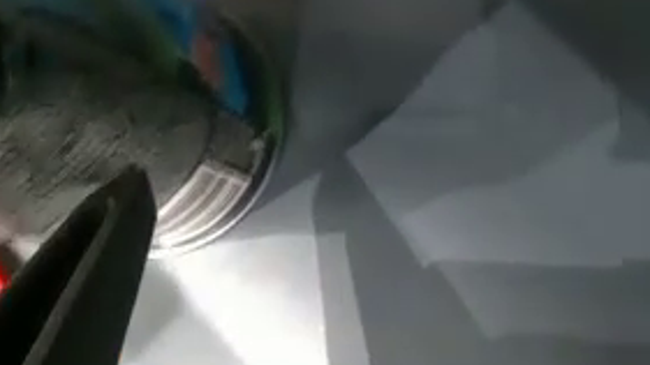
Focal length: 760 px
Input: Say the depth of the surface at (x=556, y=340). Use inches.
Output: 7.5
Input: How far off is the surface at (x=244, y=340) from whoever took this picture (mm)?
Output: 209
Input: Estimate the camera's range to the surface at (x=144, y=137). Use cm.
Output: 15.3
